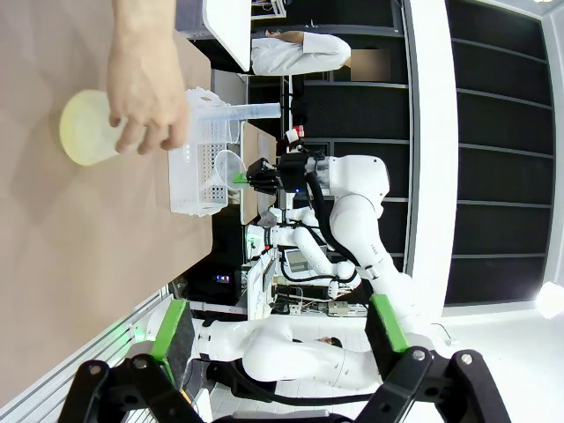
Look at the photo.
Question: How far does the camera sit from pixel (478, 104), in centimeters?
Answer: 396 cm

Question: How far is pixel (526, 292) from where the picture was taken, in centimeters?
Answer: 437 cm

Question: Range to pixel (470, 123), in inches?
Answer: 159 in

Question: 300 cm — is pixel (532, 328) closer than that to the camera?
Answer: no

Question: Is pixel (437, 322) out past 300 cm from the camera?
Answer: yes

